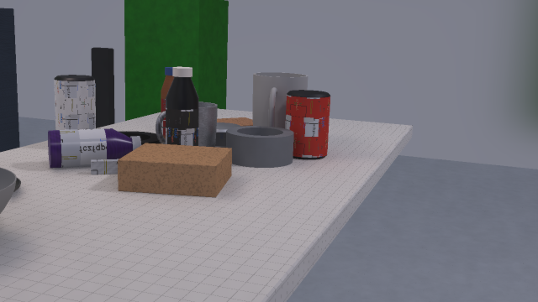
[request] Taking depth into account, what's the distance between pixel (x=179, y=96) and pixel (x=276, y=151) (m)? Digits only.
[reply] 0.17
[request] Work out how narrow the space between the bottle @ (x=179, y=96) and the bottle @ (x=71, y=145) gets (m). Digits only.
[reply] 0.04
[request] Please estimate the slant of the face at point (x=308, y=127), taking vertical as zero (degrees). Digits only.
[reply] 0
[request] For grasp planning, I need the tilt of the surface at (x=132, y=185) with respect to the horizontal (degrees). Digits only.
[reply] 90
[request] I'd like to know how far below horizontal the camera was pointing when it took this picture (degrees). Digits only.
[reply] 12
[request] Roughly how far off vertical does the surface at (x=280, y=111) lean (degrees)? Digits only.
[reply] 2
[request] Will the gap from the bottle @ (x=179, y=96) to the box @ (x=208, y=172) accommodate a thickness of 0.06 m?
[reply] No.
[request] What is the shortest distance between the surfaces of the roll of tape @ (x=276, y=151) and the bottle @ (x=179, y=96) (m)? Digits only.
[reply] 0.05
